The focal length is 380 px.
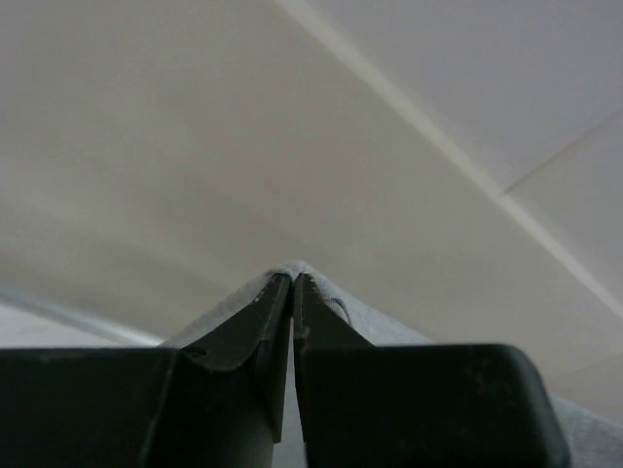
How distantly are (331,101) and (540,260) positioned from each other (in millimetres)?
406

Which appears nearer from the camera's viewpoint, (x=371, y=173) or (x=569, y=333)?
(x=371, y=173)

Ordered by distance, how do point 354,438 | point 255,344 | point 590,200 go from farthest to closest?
point 590,200
point 255,344
point 354,438

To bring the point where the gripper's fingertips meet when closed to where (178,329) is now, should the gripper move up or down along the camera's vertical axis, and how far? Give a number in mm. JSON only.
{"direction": "down", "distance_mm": 137}

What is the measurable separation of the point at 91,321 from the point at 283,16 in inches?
21.02

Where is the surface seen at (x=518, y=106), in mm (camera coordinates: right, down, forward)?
(230, -142, 404)

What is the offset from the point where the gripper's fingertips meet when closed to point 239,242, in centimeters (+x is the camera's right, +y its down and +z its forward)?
(-8.2, -1.3, 36.4)

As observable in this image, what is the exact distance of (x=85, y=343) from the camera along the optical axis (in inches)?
22.73

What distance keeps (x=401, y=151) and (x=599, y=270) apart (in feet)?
1.318

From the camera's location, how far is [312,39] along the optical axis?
34.7cm

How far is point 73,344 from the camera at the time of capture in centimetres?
56.6

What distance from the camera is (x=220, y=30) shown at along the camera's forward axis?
1.109ft

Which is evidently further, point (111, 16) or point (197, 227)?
point (197, 227)

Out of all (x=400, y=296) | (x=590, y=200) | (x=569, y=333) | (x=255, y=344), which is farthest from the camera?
(x=569, y=333)

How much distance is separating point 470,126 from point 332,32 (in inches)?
7.30

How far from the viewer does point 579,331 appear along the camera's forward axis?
2.255 feet

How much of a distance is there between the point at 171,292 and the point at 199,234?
0.443ft

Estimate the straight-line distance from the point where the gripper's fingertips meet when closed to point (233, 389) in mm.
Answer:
104

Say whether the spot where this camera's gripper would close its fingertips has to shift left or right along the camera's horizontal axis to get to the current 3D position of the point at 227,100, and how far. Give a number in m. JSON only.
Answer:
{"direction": "left", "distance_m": 0.073}

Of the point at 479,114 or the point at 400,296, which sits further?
the point at 400,296

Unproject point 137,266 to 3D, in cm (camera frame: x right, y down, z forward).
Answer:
(-23.9, 3.9, 54.3)

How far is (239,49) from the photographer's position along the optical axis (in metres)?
0.349

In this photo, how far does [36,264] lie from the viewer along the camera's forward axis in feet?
1.768

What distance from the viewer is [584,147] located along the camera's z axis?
1.439ft

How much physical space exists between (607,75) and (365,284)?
375 millimetres

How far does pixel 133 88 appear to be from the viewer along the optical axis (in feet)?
1.209

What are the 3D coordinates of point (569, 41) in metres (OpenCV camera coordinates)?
(0.256, -0.190, 0.361)
